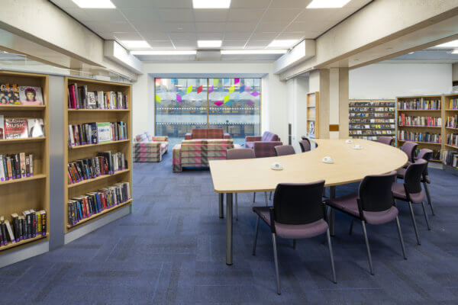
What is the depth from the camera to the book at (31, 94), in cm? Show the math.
Edge pixels: (19, 95), (43, 95)
Actual size across the line of sight ≈ 23.9 cm
Size in the image = 43 − 19 = 24 px
Focal length ≈ 280 px
Distance from the camera = focal length × actual size ÷ size in the image = 280 × 23.9 ÷ 24 = 278.8 cm
